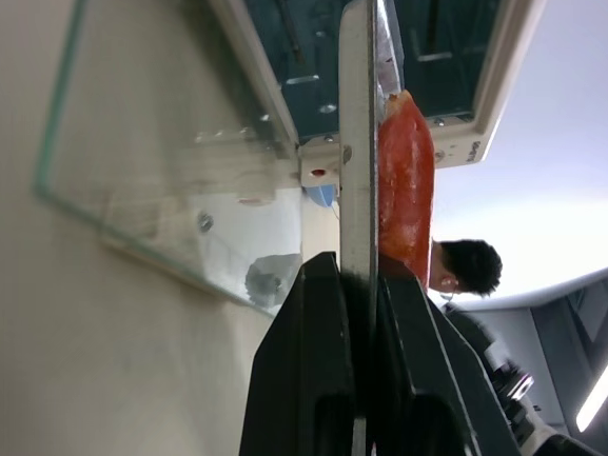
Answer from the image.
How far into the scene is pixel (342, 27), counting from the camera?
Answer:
86 millimetres.
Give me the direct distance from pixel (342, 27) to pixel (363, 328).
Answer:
61 millimetres.
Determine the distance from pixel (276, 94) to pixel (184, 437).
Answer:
223 millimetres.
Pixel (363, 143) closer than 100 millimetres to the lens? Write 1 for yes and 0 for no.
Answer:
1
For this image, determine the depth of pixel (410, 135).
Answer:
115 millimetres.
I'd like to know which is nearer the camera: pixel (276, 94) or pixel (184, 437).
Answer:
Pixel (184, 437).
